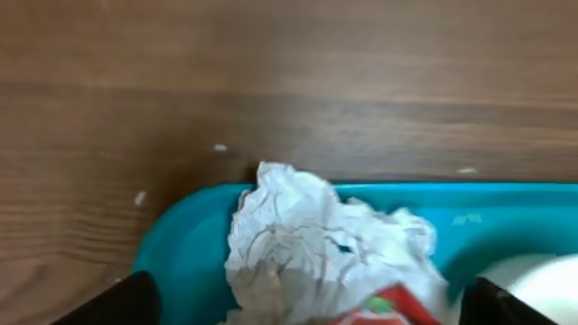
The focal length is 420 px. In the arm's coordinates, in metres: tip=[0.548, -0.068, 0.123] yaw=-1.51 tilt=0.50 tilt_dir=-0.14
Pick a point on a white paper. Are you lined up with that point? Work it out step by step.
White paper: at (324, 250)
Spot straight below the gripper: (285, 224)
Offset right in the image ≈ 0.019 m
Offset up in the image ≈ -0.012 m
Image right, in the arm's axes = (cos(yaw), sin(yaw)) = (cos(-1.51), sin(-1.51)) = (0.061, -0.998)
Image up, in the arm's axes = (-sin(yaw), cos(yaw)) = (0.998, 0.061)
Move = offset right · image right + offset up · image up = 0.019 · (0.061, -0.998) + (-0.012) · (0.998, 0.061) = (-0.011, -0.020) m
Goal = tip + move = (0.548, -0.068) + (-0.011, -0.020) = (0.537, -0.088) m
Distance to move = √((-0.011)² + (-0.020)²) = 0.023 m
Lined up (within 0.02 m)? 0.023 ≥ 0.02, so no
